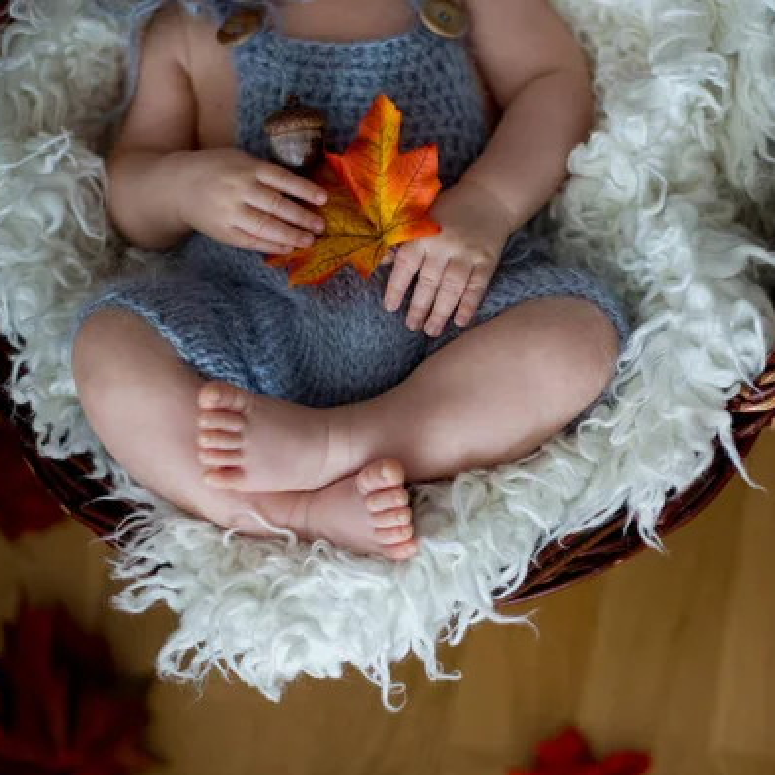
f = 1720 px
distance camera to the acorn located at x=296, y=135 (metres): 0.73
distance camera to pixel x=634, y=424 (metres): 0.74
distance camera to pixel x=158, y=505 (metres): 0.75
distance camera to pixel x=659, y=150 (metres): 0.78
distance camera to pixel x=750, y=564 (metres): 0.88
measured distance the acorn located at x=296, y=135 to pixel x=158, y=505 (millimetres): 172
